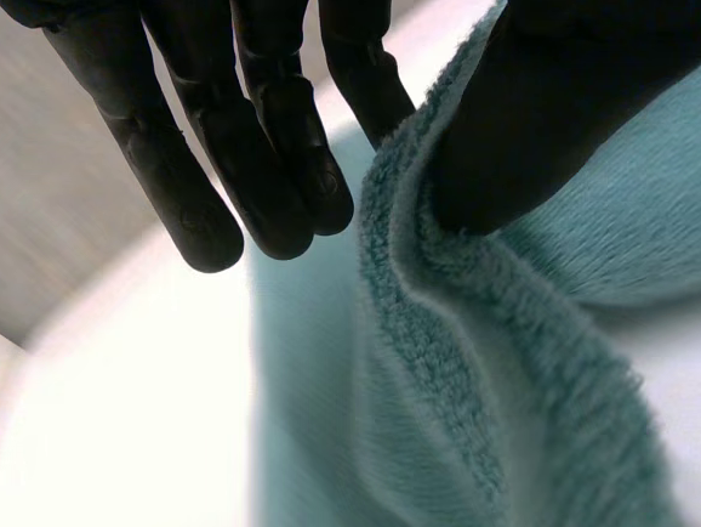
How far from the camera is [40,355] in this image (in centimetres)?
54.0

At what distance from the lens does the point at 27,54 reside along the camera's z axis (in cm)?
49.4

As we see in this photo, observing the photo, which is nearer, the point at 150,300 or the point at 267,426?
the point at 267,426

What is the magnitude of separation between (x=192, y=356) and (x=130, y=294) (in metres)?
0.210

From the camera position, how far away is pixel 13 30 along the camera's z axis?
19.04 inches

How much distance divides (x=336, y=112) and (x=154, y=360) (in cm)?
33.9

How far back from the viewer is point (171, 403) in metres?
0.312

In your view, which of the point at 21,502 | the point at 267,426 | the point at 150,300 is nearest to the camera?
the point at 267,426

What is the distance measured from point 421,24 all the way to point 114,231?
47.1 centimetres

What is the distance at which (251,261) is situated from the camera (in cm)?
38.7

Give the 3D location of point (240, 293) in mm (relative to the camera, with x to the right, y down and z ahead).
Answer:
(-85, 23, 366)

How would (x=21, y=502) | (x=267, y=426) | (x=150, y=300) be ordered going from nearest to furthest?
(x=267, y=426) → (x=21, y=502) → (x=150, y=300)

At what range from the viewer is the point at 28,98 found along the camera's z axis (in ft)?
1.667

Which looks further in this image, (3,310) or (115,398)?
(3,310)

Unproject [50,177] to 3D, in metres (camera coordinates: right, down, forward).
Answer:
(-0.351, -0.100, 0.542)

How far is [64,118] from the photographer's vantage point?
529mm

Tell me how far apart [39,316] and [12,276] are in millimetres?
60

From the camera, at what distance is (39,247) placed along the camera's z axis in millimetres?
562

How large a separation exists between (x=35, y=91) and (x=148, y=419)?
1.342 feet

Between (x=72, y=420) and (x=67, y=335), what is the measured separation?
0.614 ft

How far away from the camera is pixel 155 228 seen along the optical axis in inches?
23.93

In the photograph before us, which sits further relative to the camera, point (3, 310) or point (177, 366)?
point (3, 310)

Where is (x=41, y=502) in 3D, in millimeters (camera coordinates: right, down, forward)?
(-211, 163, 317)
